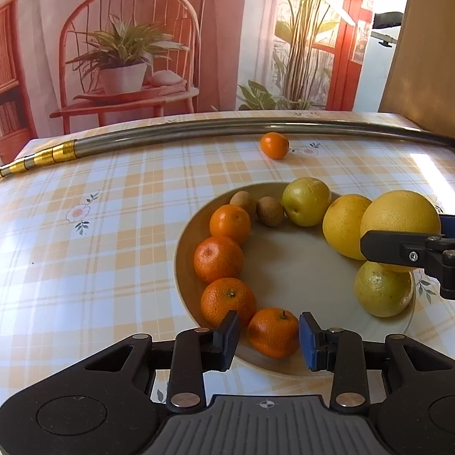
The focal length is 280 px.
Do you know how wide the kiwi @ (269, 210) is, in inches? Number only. 1
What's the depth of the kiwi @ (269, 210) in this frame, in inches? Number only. 10
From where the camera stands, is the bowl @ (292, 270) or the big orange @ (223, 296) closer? big orange
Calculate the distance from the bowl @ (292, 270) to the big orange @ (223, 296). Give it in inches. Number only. 3
